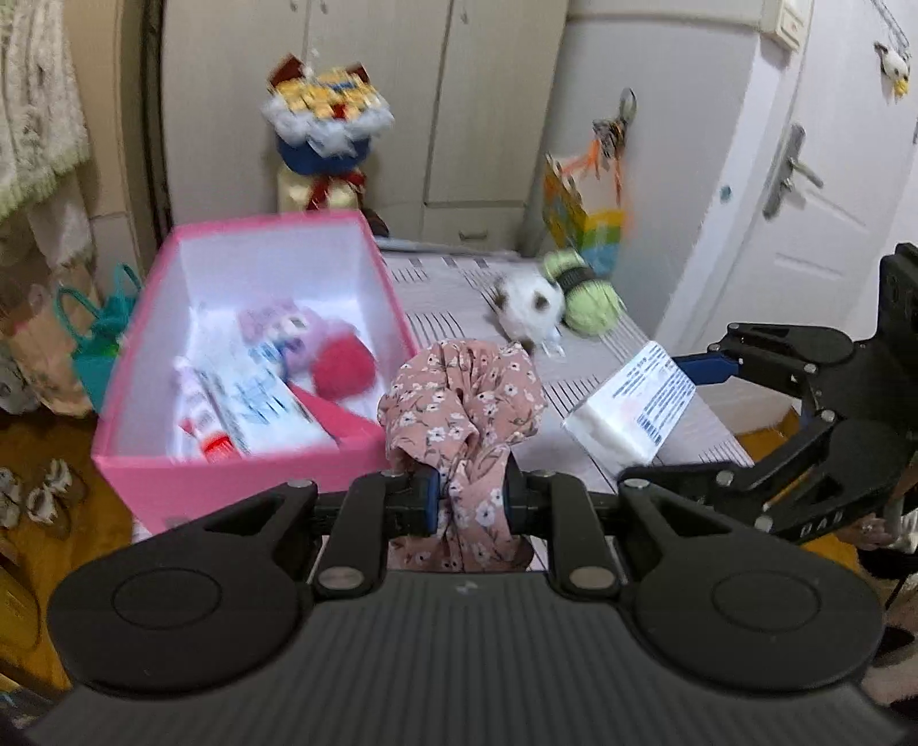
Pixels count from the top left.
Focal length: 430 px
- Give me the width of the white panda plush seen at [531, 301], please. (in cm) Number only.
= 7.9
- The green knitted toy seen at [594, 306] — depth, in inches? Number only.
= 19.5
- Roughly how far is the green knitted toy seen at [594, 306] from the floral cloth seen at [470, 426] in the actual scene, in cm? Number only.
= 40.2
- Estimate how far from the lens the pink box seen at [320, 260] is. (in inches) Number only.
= 17.0
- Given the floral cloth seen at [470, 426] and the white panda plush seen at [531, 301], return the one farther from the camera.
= white panda plush
